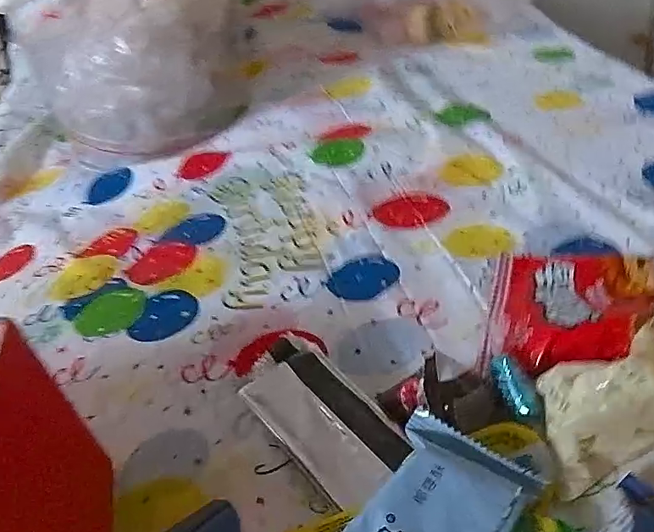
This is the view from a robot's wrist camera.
How far off is the red box seen at (39, 444) from whoever took this picture in cm? A rough figure will do.
Answer: 23
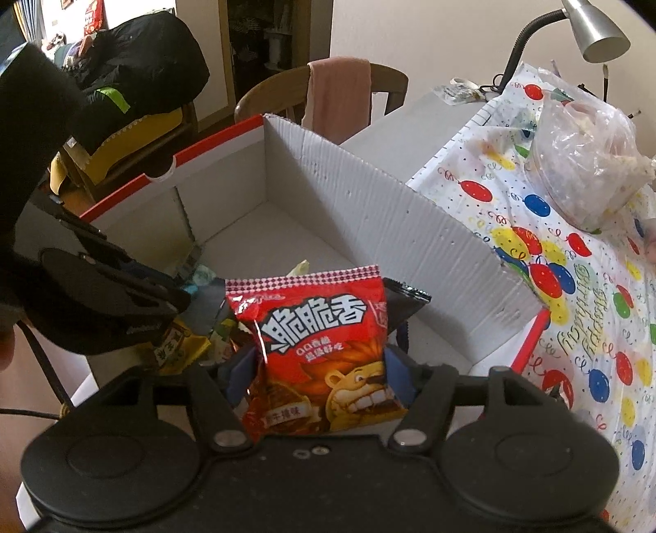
How far off is the spot at pixel (227, 371) from whoever took this picture in cm? A rough figure will do.
Answer: 10
